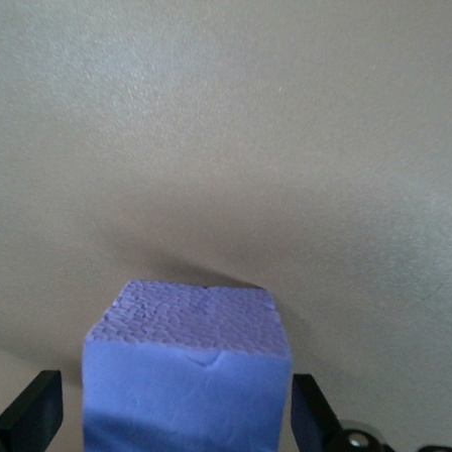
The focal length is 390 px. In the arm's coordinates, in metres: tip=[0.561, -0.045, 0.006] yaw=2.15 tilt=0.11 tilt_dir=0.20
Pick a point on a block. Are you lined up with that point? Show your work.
Block: pixel (186, 363)
Going straight down, the gripper lands at: (177, 394)
Gap right in the image ≈ 0.009 m
Gap up in the image ≈ 0.039 m
Image right, in the arm's axes = (cos(yaw), sin(yaw)) = (cos(2.15), sin(2.15)) = (-0.547, 0.837)
Image up, in the arm's axes = (-sin(yaw), cos(yaw)) = (-0.837, -0.547)
Move = gap right * image right + gap up * image up = 0.009 * (-0.547, 0.837) + 0.039 * (-0.837, -0.547) = (-0.038, -0.014) m
Target = tip + move = (0.561, -0.045) + (-0.038, -0.014) = (0.523, -0.059) m
Length of the move = sqrt((-0.038)^2 + (-0.014)^2) = 0.040 m
Lined up (within 0.02 m)? 0.040 >= 0.02, so no
